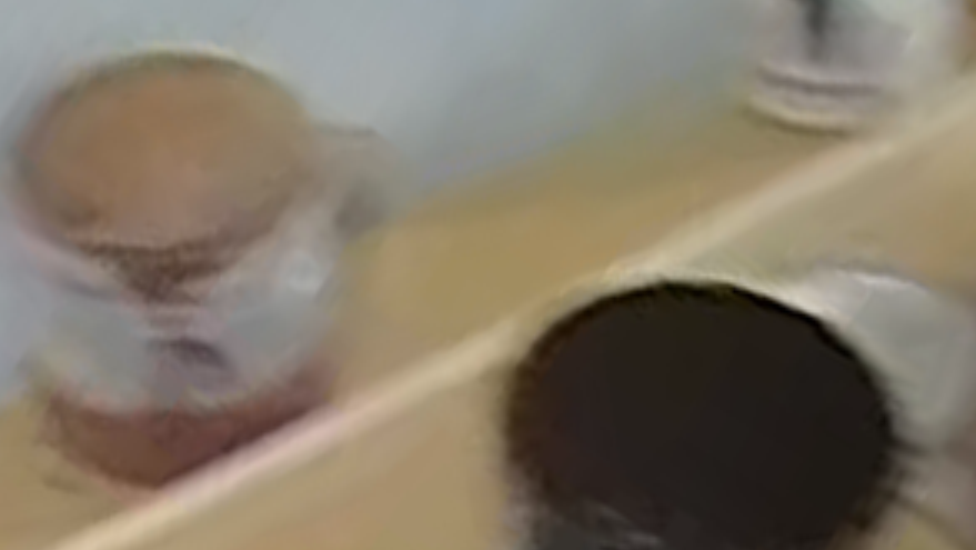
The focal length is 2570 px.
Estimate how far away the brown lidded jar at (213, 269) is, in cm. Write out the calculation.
Endpoints: (160, 49), (160, 489)
True size: about 8.0 cm
Size in the image = 489 - 49 = 440 px
Depth = focal length * true size / size in the image = 2570 * 8.0 / 440 = 46.7 cm
